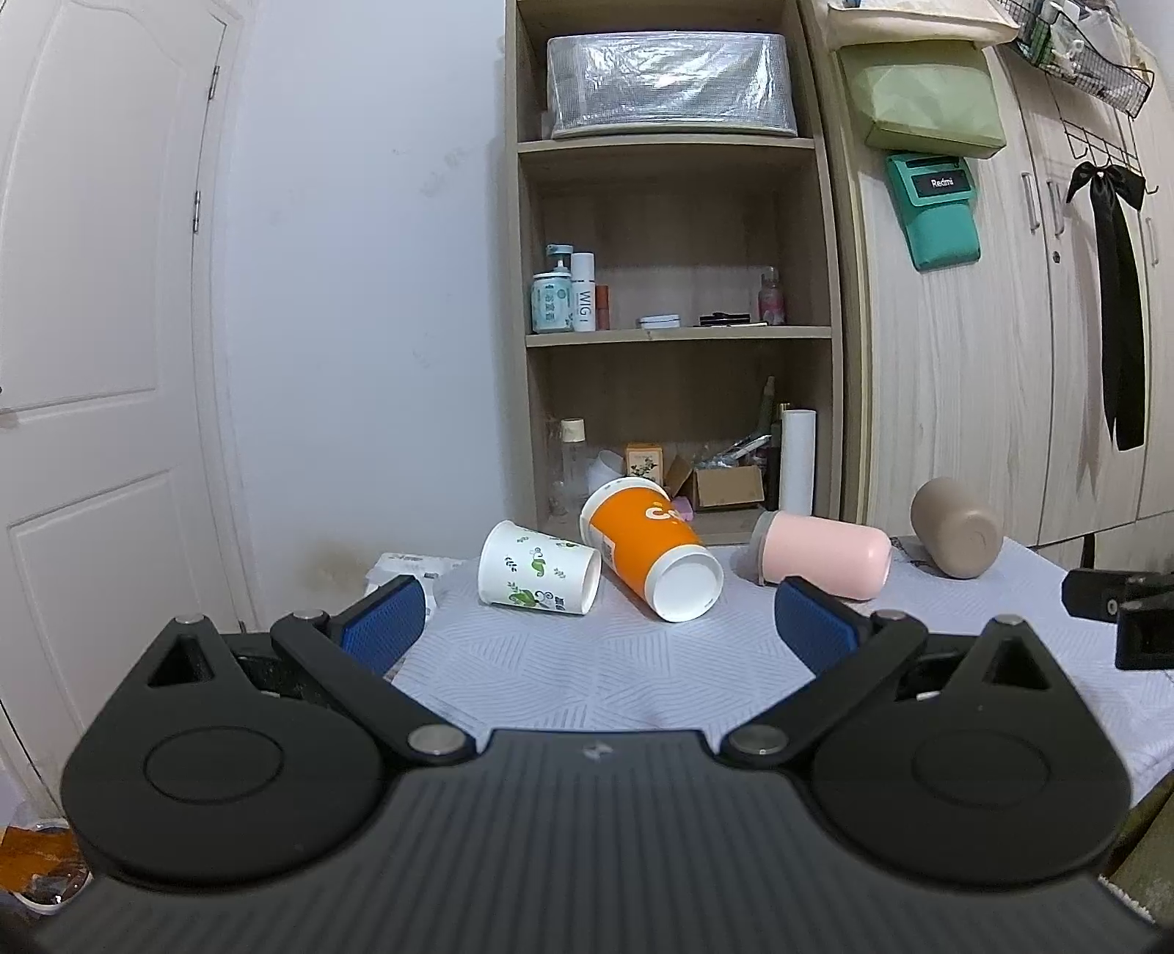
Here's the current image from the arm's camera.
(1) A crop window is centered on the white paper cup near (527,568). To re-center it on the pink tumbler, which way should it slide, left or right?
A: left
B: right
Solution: B
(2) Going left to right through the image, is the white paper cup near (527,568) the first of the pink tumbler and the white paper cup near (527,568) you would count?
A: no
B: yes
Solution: B
